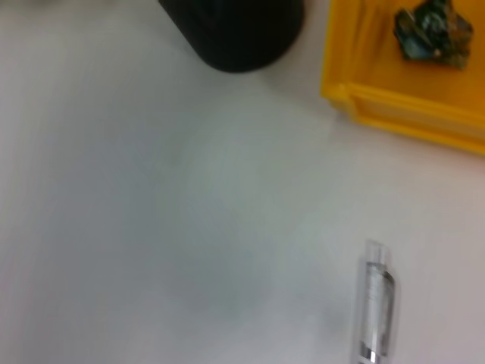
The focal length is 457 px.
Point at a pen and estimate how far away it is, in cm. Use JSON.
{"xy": [376, 303], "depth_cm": 25.0}
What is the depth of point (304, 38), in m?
0.29
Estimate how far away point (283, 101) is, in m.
0.29
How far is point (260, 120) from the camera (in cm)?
29.1
